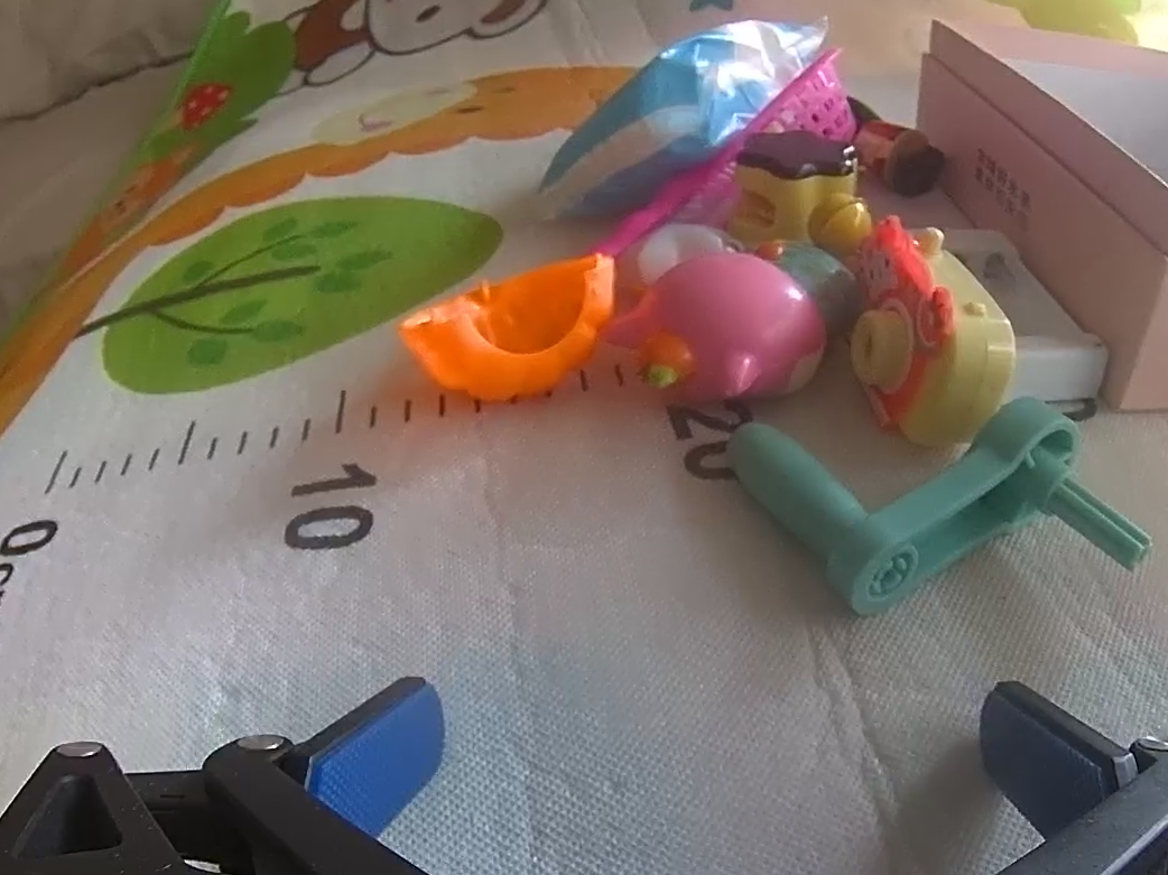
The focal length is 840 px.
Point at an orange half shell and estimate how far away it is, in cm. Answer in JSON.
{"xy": [516, 324], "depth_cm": 22.4}
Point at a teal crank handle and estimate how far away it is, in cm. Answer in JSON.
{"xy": [932, 515], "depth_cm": 16.6}
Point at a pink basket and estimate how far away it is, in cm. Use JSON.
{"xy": [798, 100], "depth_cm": 27.0}
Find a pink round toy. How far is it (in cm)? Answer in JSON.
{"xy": [740, 324], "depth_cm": 20.4}
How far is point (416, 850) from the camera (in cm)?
13.3
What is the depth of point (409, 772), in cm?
12.6
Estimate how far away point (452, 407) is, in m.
0.224
